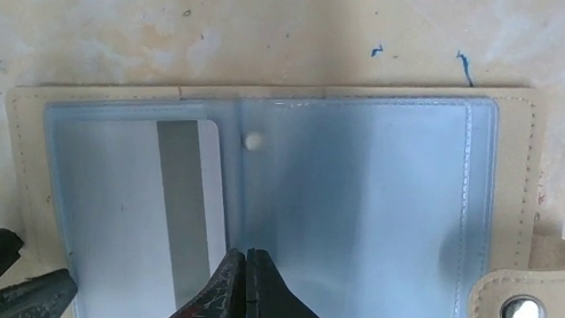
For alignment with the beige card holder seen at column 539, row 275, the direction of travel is right.
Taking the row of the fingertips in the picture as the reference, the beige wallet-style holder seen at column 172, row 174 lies above it.
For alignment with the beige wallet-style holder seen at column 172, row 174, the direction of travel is left.
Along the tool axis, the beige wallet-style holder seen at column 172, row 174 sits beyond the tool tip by 0.024 metres.
